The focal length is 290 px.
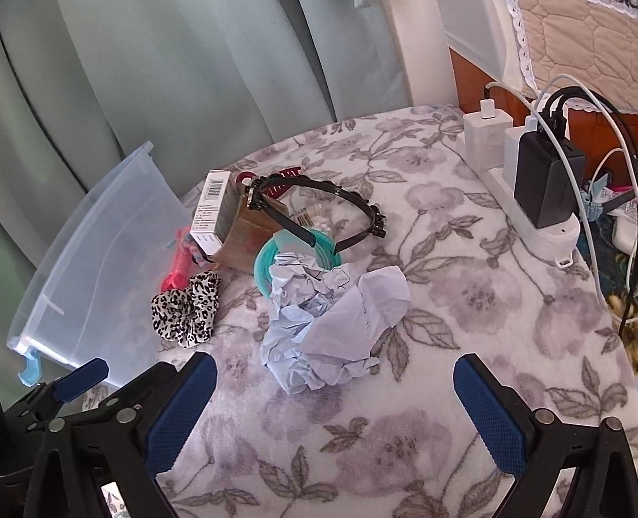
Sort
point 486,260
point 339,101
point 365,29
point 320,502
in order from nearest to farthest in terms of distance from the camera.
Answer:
point 320,502 < point 486,260 < point 365,29 < point 339,101

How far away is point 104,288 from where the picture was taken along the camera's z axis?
245 millimetres

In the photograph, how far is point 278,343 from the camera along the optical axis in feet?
0.604

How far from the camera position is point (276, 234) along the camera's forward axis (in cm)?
24.1

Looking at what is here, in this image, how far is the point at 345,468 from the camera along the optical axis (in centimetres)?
15.3

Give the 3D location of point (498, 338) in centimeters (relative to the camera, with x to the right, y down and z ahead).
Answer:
(12.4, 5.5, 16.6)

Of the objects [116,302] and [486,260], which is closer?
[486,260]

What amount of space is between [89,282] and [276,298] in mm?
214

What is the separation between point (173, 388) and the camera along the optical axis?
7.8 cm

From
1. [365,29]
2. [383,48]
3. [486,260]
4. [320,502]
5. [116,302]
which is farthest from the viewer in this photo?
[383,48]

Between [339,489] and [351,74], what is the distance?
19.72 inches

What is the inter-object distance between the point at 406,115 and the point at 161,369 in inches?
18.46

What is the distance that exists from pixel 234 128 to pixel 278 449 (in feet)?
1.583

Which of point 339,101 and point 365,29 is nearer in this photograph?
point 365,29

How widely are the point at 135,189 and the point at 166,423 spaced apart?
0.320 m

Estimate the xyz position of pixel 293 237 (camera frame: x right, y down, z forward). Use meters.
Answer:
(-0.021, -0.018, 0.235)

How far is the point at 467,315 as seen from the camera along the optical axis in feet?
0.617

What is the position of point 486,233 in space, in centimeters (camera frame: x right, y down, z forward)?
(14.7, -2.4, 22.3)

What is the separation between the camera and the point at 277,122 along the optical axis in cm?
44.7

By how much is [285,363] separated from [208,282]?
14.9 centimetres

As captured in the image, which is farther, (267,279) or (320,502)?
(267,279)

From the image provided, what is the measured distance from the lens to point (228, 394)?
0.739 ft

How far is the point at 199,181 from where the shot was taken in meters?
0.546
